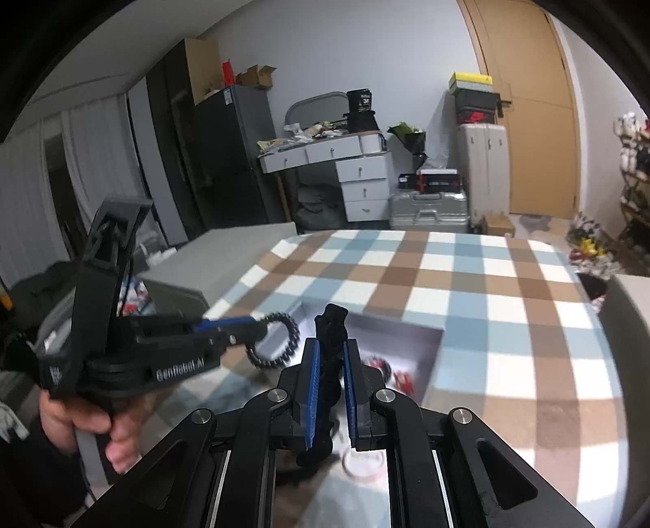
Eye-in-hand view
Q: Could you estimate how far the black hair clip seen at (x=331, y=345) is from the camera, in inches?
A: 5.1
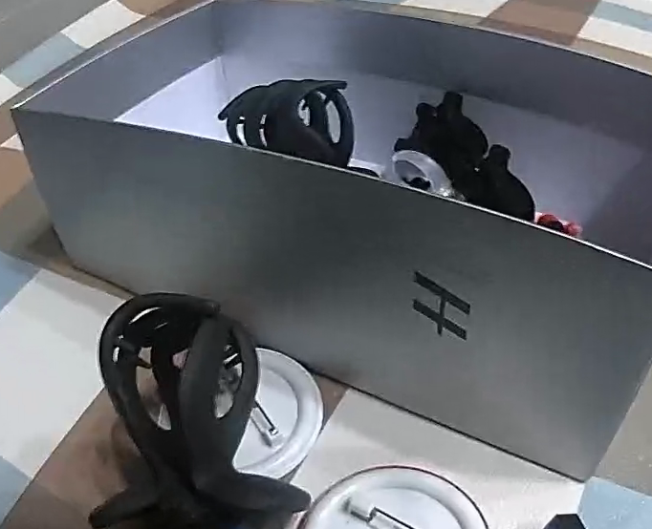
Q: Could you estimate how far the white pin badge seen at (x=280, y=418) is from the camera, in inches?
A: 5.6
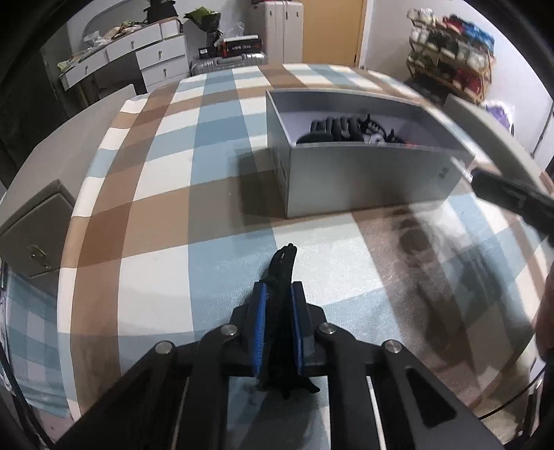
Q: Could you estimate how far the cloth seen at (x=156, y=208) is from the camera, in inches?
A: 6.6
